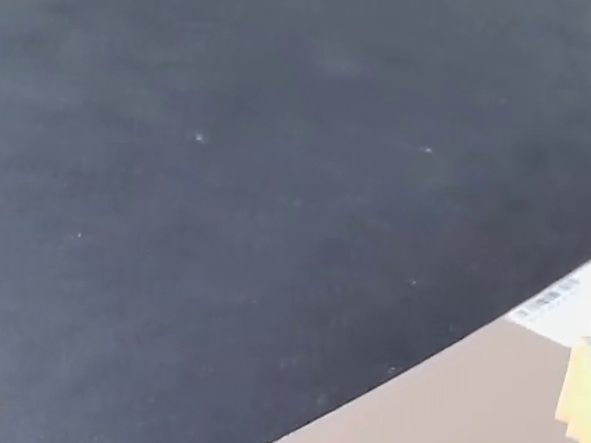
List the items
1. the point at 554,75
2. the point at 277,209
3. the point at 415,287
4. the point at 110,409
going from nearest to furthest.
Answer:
the point at 110,409 < the point at 415,287 < the point at 277,209 < the point at 554,75

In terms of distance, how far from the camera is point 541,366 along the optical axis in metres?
0.234

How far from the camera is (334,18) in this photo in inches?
17.60

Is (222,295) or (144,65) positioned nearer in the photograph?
(222,295)

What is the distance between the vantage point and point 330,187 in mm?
383

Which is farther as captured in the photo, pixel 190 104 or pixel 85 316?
pixel 190 104

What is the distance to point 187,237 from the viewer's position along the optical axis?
372mm

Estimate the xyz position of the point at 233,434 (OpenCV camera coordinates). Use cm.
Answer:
(-2.7, 9.2, 31.9)

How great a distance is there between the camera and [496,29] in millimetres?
436

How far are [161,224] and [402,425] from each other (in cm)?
18.9

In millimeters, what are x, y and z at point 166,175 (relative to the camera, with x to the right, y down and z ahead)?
(-67, -24, 393)

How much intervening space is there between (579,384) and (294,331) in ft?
0.743

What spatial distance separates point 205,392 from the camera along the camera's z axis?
12.98 inches

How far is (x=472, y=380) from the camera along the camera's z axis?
0.768ft

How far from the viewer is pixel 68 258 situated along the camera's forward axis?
37.0 centimetres

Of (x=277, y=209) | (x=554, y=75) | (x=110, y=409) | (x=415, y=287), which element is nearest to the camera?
(x=110, y=409)

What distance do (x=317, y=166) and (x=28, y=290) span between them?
160 millimetres

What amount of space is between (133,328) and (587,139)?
10.13 inches

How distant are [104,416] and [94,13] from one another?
0.268m

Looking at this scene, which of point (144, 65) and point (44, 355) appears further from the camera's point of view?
point (144, 65)

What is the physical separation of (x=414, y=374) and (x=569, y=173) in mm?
191

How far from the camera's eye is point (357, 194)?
0.379m

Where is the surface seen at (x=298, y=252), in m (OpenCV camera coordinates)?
(0.001, 0.015, 0.364)
